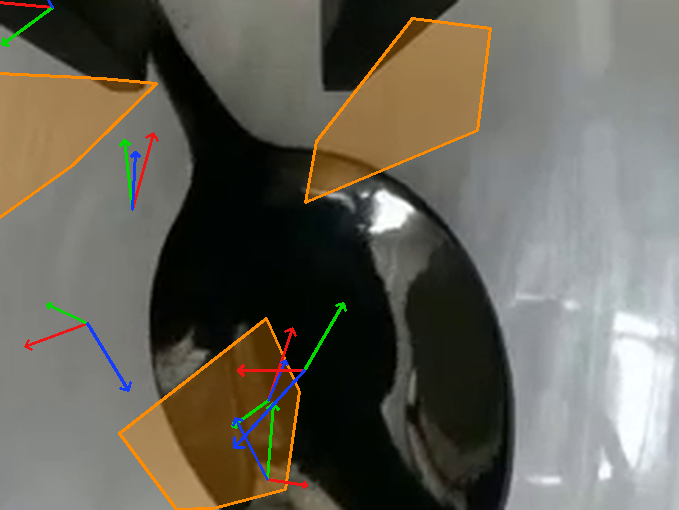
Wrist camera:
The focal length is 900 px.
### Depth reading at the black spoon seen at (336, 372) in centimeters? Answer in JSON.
{"answer_cm": 11.3}

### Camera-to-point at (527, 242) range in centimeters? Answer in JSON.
{"answer_cm": 11.8}

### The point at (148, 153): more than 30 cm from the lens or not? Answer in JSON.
{"answer": false}

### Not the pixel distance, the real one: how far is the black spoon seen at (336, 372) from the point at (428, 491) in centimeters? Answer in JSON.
{"answer_cm": 1.8}

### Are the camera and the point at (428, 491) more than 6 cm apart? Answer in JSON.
{"answer": true}

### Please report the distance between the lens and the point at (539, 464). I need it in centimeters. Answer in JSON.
{"answer_cm": 11.6}

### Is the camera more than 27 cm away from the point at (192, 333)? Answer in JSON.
{"answer": false}

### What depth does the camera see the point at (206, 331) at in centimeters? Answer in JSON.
{"answer_cm": 11.5}

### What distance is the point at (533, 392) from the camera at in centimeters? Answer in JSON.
{"answer_cm": 11.7}

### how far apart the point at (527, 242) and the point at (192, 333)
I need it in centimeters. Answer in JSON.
{"answer_cm": 4.4}

